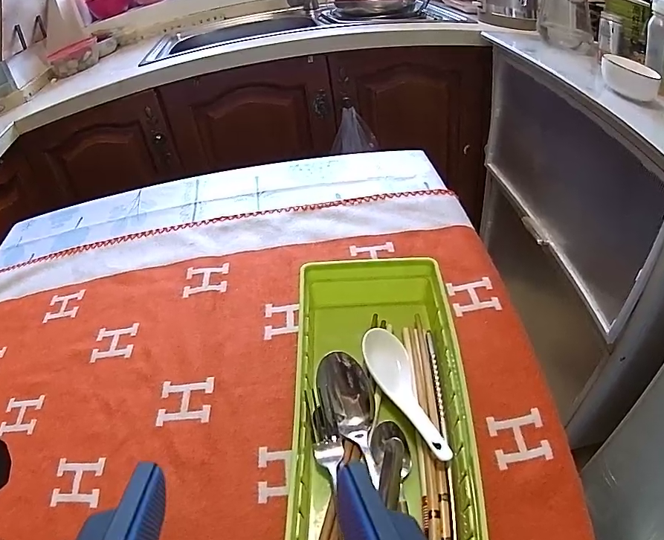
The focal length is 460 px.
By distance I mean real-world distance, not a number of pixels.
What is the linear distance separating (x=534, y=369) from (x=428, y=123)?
0.807 metres

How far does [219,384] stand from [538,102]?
77.7 cm

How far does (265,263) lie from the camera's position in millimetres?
473

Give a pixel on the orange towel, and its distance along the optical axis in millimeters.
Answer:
(114, 408), 346 millimeters

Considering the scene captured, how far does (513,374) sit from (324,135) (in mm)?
792

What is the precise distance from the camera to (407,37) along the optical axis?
2.921 ft

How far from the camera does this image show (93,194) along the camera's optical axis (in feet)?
3.252

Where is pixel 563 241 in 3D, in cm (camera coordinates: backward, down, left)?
(-77.9, -7.0, -43.7)

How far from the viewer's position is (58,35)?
3.487 feet

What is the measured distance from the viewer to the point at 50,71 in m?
1.068

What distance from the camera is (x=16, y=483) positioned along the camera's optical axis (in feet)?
0.940

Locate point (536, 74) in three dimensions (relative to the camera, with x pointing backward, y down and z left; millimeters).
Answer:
(-729, -372, -386)

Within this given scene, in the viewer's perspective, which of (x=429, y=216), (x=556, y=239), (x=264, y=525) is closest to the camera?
(x=264, y=525)

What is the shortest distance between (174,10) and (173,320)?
123.4 cm

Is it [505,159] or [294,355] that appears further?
[505,159]

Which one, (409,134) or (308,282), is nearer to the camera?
(308,282)

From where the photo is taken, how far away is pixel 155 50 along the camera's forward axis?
1031 millimetres

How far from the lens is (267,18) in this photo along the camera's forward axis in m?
1.198
